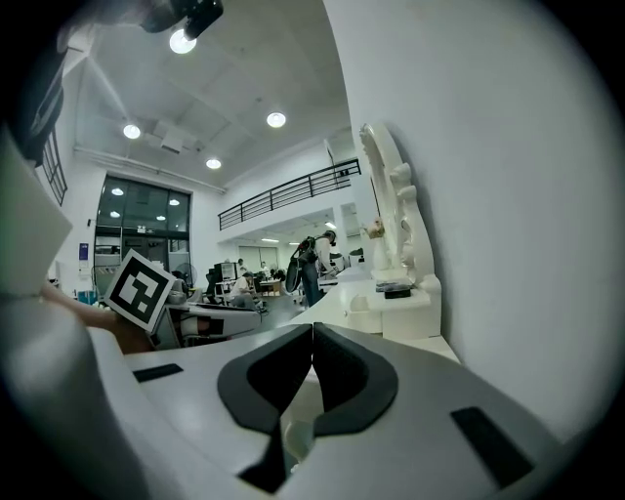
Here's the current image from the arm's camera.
Operator: Along the viewing direction, how far away is point (255, 154)?
Robot: Approx. 15 ft.
Operator: Tell me the distance between point (345, 229) and point (288, 129).
Robot: Approx. 12 ft.
Operator: When you look at this picture and think about how far things are from the camera, which would you say is nearer, point (226, 172) or point (345, 229)?
Robot: Point (345, 229).
Operator: which is deeper point (288, 129) or point (222, 253)
Robot: Point (222, 253).
Operator: Please report the distance between the lens and point (253, 229).
Robot: Approx. 16 ft.
